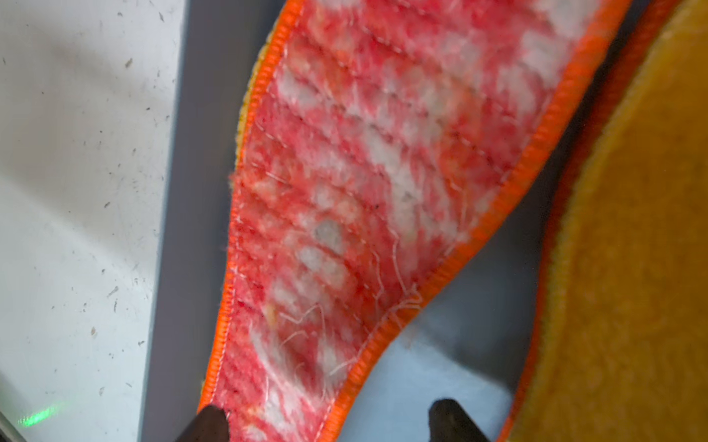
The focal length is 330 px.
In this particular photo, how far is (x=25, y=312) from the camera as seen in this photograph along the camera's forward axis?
0.674 ft

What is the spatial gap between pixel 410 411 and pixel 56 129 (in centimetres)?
21.6

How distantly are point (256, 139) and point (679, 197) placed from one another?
0.106 metres

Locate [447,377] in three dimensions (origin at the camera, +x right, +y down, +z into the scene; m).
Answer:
(0.032, 0.051, 0.118)

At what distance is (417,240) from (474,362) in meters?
0.048

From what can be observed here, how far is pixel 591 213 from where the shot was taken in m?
0.086

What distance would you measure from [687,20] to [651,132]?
0.020 metres

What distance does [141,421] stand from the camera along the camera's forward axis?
0.133m

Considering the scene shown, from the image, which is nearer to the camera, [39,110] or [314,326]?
[314,326]

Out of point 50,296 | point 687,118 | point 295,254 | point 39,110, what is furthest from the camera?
point 50,296

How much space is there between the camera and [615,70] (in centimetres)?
8.5

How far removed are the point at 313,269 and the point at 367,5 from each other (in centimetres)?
7.0

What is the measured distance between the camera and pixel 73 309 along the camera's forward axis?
7.27 inches

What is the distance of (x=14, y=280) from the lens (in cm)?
20.3

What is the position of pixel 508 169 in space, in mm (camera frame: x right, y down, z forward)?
(37, -11, 86)

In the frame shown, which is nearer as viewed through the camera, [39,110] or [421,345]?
[421,345]

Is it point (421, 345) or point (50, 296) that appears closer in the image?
point (421, 345)

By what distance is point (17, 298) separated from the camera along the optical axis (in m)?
0.206

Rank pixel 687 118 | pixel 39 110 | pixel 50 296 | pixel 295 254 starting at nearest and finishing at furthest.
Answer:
1. pixel 687 118
2. pixel 295 254
3. pixel 39 110
4. pixel 50 296

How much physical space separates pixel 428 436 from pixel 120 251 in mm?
165

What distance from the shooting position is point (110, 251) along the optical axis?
0.166 m

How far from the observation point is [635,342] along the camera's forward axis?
0.086m

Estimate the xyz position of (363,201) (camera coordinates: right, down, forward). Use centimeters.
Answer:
(0.3, -0.5, 9.9)
